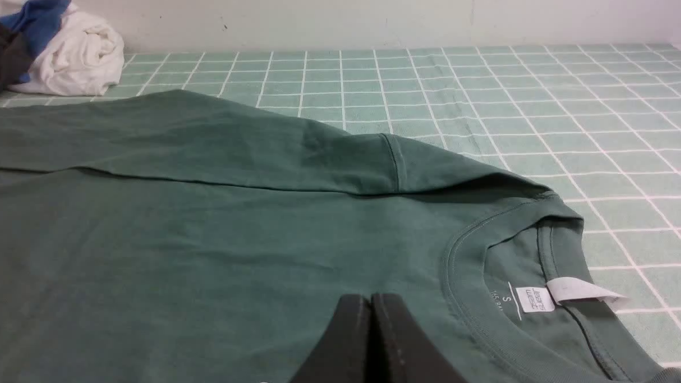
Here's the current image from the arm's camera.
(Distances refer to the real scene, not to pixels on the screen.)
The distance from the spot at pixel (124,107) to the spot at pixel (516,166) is 41.4 centimeters.
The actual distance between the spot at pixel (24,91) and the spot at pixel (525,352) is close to 61.9 centimeters.
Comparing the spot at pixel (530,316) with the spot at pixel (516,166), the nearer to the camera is the spot at pixel (530,316).
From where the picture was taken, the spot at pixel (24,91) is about 62.6 centimeters away.
